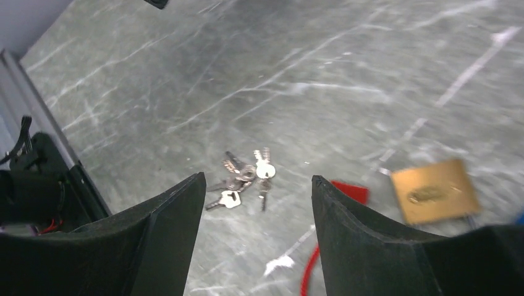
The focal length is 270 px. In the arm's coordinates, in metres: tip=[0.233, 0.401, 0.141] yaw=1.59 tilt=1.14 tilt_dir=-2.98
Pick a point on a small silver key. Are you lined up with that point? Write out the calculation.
Small silver key: at (266, 171)
Spot straight below the gripper: (300, 195)
Gap right in the picture ≈ -0.035 m
Gap up in the picture ≈ 0.026 m
Picture right, in the arm's axes = (cos(yaw), sin(yaw)) = (cos(1.59), sin(1.59)) = (-0.019, 1.000)
Picture up, in the arm's axes = (-sin(yaw), cos(yaw)) = (-1.000, -0.019)
Move = gap right × picture right + gap up × picture up = -0.035 × (-0.019, 1.000) + 0.026 × (-1.000, -0.019) = (-0.025, -0.035) m
New position = tip + move = (0.233, 0.401) + (-0.025, -0.035) = (0.208, 0.366) m
Length of the move = √((-0.025)² + (-0.035)²) = 0.043 m
Lined up (within 0.02 m)? 0.043 ≥ 0.02, so no
